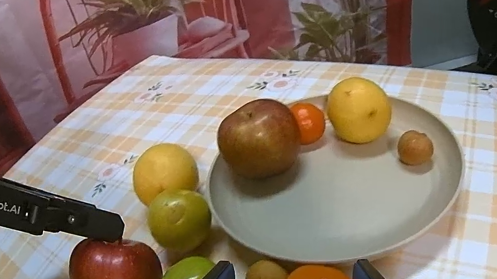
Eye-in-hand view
**To tow the yellow citrus further from the centre of the photo, which side of it should the rope be tied to, right or left?
[A] right [B] left**
[A] right

**From the camera's view, the space between the small brown fruit at (x=414, y=147) and the small tan fruit at (x=266, y=275) lies on which side of the small tan fruit at (x=266, y=275), left or right?
[A] right [B] left**
[A] right

**If the ratio of the length of the yellow citrus to the length of the small brown fruit at (x=414, y=147) were reported as less than 1, would that be an error?
[A] yes [B] no**
[A] yes

**Cropping in from just one edge, from which edge, top or bottom, would the yellow citrus survive longer than the small tan fruit at (x=266, y=275)?
[A] top [B] bottom**
[B] bottom

**Knock the yellow citrus into the small tan fruit at (x=266, y=275): which way does the small tan fruit at (x=266, y=275) go on camera, right or left?
[A] left [B] right**
[A] left

**Turn the image a quarter turn counterclockwise. Which of the small brown fruit at (x=414, y=147) or the small tan fruit at (x=266, y=275) would then be further left?
[A] the small brown fruit [B] the small tan fruit**
[A] the small brown fruit

